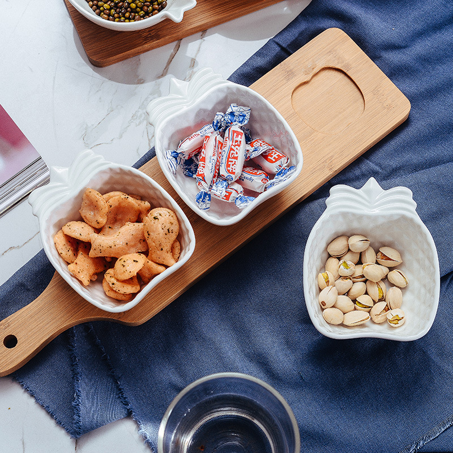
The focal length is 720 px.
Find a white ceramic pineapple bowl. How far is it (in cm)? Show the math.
Location: (68, 207)
Opposite edges: (51, 173), (167, 275)
Span in the image = sqrt((167 - 51)^2 + (275 - 173)^2) = 154 px
Real span ≈ 11.5 cm
Distance = focal length * real span / span in the image = 720 * 11.5 / 154 = 53.8 cm
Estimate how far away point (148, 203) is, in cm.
54.1
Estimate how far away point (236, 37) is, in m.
0.620
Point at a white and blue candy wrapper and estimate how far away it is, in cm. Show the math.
Location: (231, 193)
Opposite edges: (213, 186), (250, 202)
Span in the image = sqrt((250 - 213)^2 + (202 - 186)^2) = 40 px
Real span ≈ 3.1 cm
Distance = focal length * real span / span in the image = 720 * 3.1 / 40 = 55.8 cm
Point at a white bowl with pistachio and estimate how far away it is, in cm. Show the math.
Location: (371, 266)
Opposite edges: (362, 187), (379, 337)
Span in the image = sqrt((379 - 362)^2 + (337 - 187)^2) = 151 px
Real span ≈ 11.5 cm
Distance = focal length * real span / span in the image = 720 * 11.5 / 151 = 54.8 cm
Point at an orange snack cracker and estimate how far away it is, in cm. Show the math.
Location: (161, 235)
Opposite edges: (160, 208), (161, 264)
Span in the image = sqrt((161 - 160)^2 + (264 - 208)^2) = 56 px
Real span ≈ 4.0 cm
Distance = focal length * real span / span in the image = 720 * 4.0 / 56 = 51.4 cm
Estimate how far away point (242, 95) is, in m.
0.553
